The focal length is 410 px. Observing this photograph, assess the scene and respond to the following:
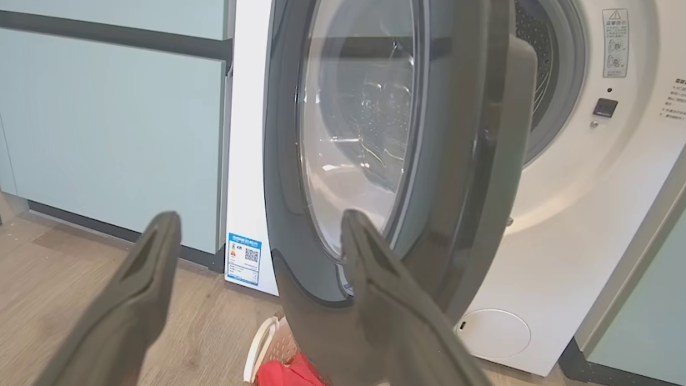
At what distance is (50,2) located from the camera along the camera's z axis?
2.018 ft

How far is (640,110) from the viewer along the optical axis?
0.545 metres

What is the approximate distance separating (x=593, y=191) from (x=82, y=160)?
875 mm

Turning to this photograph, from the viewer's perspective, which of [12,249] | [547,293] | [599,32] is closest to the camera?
[599,32]

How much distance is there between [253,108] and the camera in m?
0.639

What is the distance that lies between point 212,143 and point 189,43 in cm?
17.0

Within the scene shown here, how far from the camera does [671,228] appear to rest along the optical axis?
610 mm

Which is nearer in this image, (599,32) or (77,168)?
(599,32)

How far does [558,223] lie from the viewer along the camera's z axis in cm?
62.9

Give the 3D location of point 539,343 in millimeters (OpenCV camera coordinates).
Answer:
(317, 245, 737)

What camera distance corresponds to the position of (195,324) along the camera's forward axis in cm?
75.3

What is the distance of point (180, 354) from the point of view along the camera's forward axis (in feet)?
2.270

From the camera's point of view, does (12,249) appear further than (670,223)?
Yes

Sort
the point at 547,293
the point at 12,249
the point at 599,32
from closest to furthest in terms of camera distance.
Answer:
the point at 599,32 → the point at 547,293 → the point at 12,249

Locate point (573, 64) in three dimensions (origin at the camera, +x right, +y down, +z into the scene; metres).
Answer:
(0.280, -0.158, 0.543)

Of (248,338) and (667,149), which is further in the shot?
(248,338)

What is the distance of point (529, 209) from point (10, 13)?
943mm

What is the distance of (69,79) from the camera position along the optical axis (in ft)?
2.233

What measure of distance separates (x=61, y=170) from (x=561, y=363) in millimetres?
1061

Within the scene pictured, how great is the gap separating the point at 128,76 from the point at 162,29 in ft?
0.378

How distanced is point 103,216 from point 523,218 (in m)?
0.794

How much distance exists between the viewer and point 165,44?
0.618m

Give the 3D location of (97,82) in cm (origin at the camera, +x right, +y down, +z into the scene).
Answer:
(-44.0, -19.8, 67.3)
